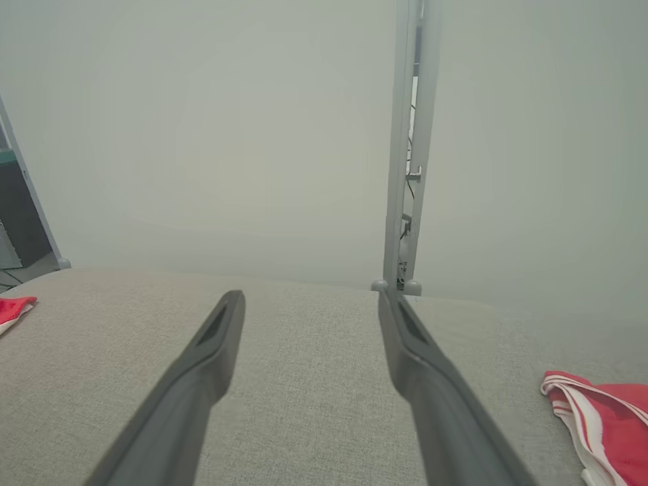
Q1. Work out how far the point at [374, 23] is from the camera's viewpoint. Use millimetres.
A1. 618 millimeters

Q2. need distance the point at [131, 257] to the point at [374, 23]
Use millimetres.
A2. 815 millimeters

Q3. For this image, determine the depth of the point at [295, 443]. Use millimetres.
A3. 256 millimeters

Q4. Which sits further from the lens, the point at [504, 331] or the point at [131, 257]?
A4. the point at [131, 257]

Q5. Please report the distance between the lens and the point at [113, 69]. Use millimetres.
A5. 725 millimeters

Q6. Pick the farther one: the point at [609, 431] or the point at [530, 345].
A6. the point at [530, 345]

